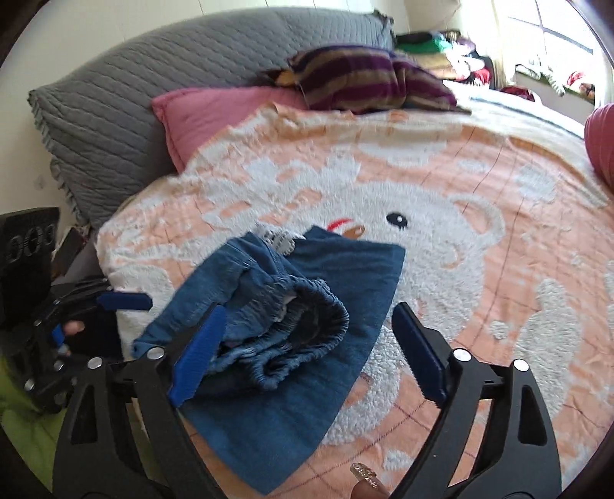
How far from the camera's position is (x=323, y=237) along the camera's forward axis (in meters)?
0.256

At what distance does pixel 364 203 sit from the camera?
327 millimetres

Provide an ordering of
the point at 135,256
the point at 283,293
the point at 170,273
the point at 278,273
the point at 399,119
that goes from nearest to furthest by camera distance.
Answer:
the point at 283,293, the point at 278,273, the point at 170,273, the point at 135,256, the point at 399,119

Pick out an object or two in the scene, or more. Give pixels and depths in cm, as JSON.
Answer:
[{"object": "striped purple cloth", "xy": [361, 77], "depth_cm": 56.5}, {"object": "pants", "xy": [292, 319], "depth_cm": 15.9}, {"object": "grey quilted pillow", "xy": [127, 100], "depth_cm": 48.9}, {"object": "pink pillow", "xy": [215, 111], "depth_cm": 59.5}]

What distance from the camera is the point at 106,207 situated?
1.823 ft

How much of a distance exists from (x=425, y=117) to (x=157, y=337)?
760mm

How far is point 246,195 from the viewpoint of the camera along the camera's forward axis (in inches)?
16.70

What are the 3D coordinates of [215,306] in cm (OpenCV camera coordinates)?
(-4.5, 3.0, 10.8)

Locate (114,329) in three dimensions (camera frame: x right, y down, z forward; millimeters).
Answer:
(-309, 137, 268)

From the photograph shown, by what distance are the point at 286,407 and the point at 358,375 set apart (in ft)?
0.188

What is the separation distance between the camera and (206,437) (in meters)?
0.120

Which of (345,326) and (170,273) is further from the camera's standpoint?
(170,273)

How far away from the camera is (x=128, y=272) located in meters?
0.306

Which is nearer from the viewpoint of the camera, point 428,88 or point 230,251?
point 230,251

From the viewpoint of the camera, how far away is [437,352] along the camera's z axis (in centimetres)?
7.1

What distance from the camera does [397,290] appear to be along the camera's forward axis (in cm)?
21.1

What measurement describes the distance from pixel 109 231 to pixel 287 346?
56.4 cm

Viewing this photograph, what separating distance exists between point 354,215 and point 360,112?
0.489 metres
